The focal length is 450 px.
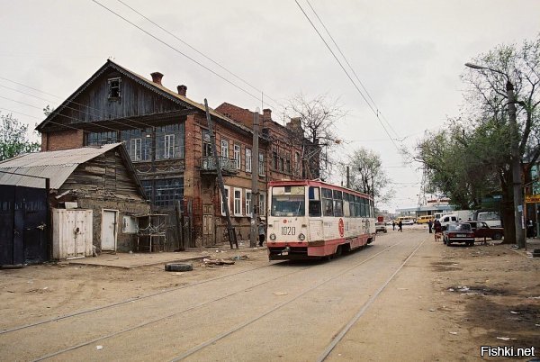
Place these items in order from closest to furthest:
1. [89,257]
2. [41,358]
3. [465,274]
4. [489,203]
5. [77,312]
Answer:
1. [41,358]
2. [77,312]
3. [465,274]
4. [89,257]
5. [489,203]

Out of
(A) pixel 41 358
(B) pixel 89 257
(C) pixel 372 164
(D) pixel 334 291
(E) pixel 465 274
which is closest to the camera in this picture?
(A) pixel 41 358

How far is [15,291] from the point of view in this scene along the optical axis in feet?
37.3

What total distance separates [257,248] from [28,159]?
45.8ft

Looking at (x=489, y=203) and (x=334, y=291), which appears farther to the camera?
(x=489, y=203)

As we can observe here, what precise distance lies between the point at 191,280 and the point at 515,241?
21.1m

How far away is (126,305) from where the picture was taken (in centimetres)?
945

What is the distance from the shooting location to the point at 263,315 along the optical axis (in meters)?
8.06

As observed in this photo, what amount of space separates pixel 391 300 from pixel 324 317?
235cm

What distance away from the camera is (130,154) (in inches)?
1278

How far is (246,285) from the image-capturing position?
1224 centimetres

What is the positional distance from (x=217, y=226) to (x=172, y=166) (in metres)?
5.37

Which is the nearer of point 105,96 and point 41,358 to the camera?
point 41,358

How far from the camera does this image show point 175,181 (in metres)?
30.6

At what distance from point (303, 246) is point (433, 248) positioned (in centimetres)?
1359

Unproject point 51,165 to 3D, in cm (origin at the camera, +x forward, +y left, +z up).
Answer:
(2153, 1054, 76)

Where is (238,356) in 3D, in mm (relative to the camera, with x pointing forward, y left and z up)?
(5613, 391, -2204)

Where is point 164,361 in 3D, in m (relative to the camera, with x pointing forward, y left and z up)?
(5.41, 1.28, -2.19)

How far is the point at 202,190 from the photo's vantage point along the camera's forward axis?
30875mm

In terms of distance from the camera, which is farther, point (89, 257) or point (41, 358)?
point (89, 257)

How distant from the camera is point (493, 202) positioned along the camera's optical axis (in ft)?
121

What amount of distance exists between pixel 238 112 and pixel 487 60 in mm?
24536

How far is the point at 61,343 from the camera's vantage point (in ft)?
20.9
